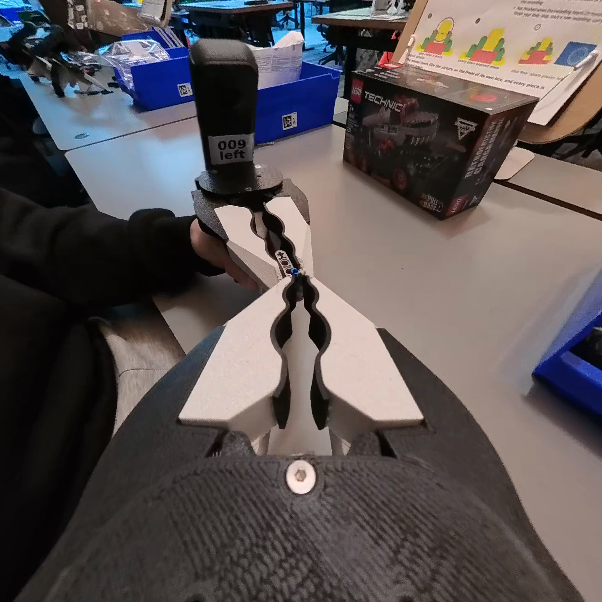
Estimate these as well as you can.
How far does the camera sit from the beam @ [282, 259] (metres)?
It's about 0.171 m away.
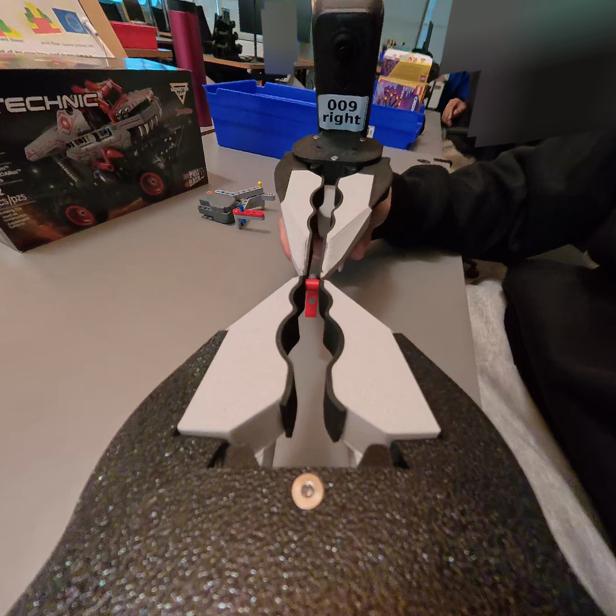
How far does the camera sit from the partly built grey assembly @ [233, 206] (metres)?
It's about 0.349 m away.
